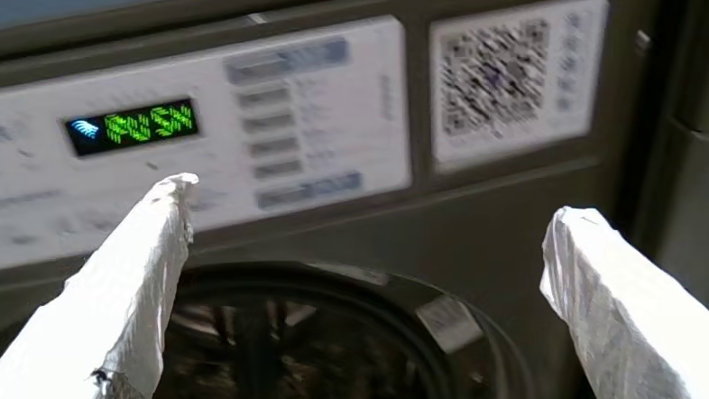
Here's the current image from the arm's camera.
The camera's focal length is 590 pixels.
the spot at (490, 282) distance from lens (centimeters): 46
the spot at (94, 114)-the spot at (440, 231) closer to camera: spot at (94, 114)
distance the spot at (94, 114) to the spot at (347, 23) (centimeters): 15
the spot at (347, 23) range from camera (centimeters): 32
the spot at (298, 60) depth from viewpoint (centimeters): 33
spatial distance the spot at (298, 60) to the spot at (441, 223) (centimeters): 16
